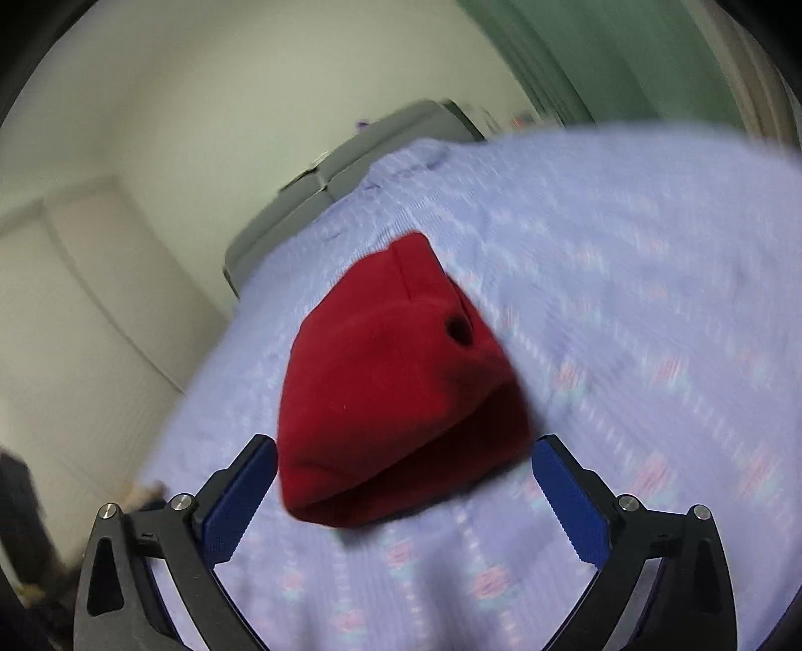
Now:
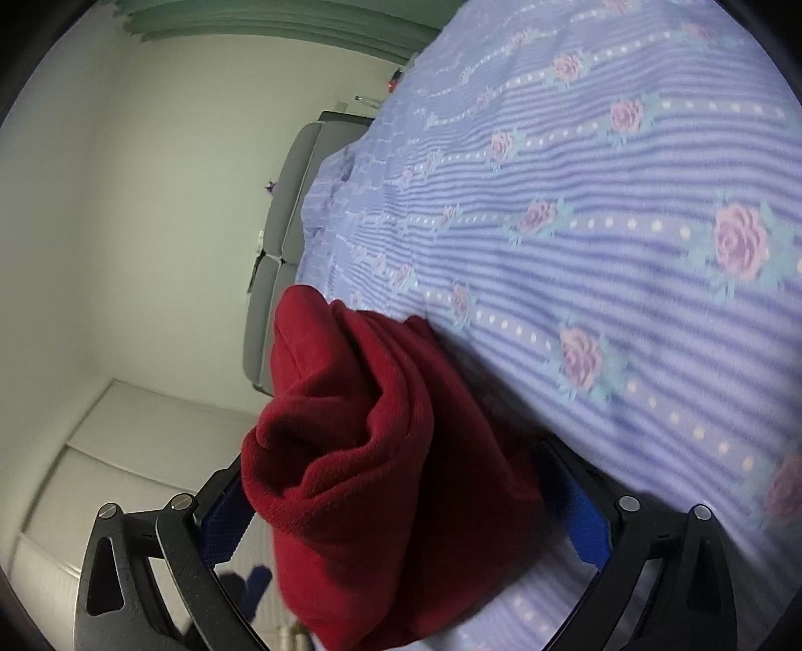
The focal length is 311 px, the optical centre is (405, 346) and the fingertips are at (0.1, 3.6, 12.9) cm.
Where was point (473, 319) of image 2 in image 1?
[510, 333]
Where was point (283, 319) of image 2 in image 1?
[403, 251]
